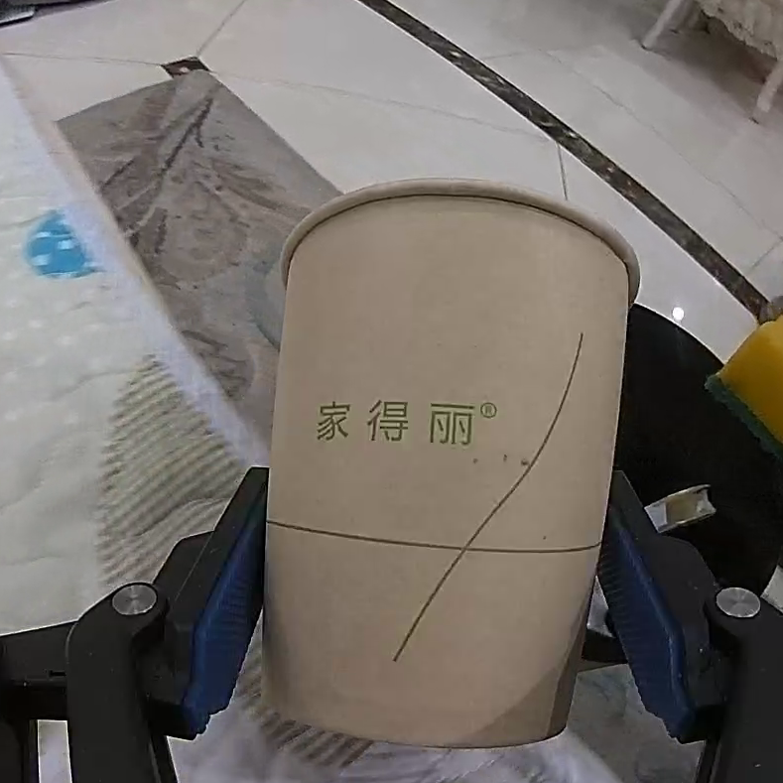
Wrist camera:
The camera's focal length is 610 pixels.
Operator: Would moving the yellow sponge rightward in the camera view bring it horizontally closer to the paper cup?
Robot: No.
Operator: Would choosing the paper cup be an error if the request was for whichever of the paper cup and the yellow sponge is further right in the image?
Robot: Yes.
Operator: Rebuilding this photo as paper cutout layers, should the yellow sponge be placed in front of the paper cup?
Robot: No.
